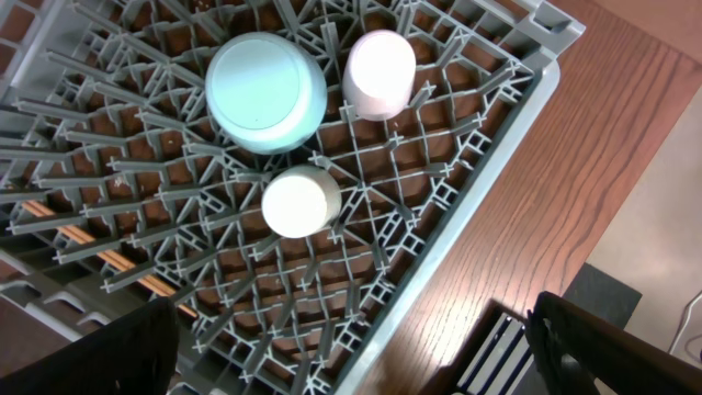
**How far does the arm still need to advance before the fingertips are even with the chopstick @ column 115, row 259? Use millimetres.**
Around 271 mm

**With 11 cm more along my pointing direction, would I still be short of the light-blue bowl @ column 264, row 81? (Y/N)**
Y

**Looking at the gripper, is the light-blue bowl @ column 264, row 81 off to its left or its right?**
Left

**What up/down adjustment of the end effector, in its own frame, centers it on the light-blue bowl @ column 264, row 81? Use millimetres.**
32 mm up

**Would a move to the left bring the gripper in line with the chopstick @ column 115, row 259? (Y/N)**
Y

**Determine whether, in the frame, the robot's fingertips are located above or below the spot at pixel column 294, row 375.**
Above

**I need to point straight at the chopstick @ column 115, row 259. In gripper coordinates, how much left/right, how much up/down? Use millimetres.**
274 mm left, then 169 mm down

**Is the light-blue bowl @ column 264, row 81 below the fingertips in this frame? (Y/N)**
N

